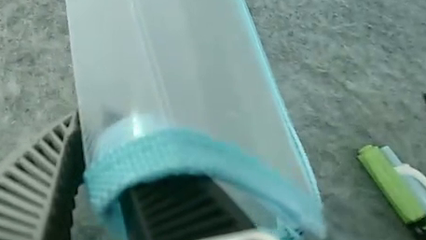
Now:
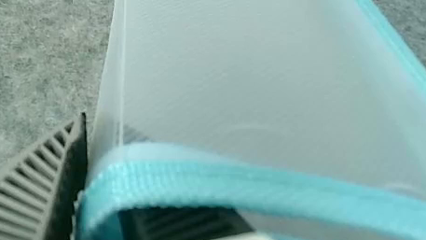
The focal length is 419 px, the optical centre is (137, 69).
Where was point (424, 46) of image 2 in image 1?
[303, 49]
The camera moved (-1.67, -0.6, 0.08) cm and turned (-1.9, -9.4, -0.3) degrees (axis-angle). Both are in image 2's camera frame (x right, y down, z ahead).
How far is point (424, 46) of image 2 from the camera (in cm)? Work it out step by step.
Same point in image 1: (303, 49)
Lens distortion: small
Without the rotation = (303, 49) rotated by (1.9, 9.4, 0.3) degrees = (390, 34)
Shift in x = 390 - 424 = -34 px
Pixels from centre = 390 - 137 = 253 px
Depth = (focal length * move right - pixels from centre * move ahead) / shift = (419 * (-1.67) - 253 * 0.08) / (-34) = (-699.73 - 20.24) / (-34) = -719.97 / (-34) = 21.2 cm
